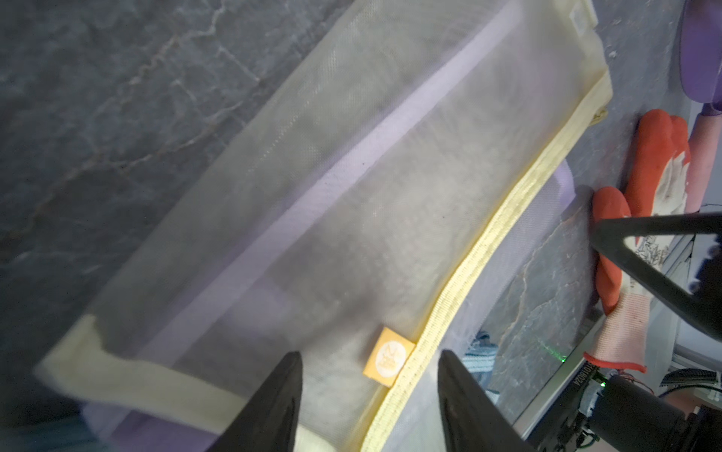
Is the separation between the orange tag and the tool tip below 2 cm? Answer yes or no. No.
